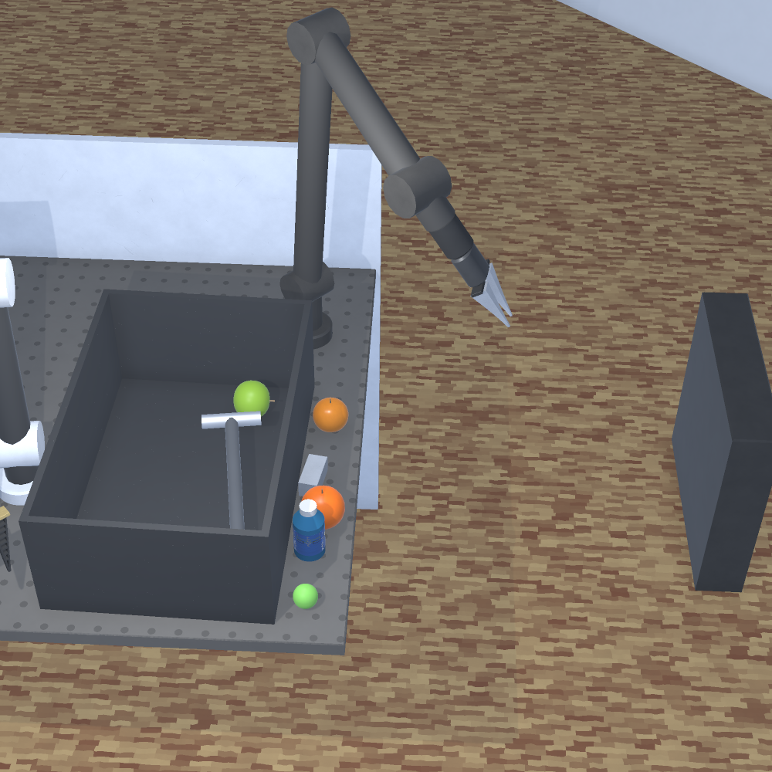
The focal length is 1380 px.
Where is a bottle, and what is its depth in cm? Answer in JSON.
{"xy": [309, 532], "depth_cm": 237.4}
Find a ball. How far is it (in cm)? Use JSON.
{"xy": [305, 596], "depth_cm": 231.9}
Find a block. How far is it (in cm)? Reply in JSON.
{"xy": [313, 473], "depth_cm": 253.7}
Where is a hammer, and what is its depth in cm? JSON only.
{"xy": [233, 456], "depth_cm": 250.2}
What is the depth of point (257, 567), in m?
2.227
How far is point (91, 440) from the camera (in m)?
2.564
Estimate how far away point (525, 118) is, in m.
5.023
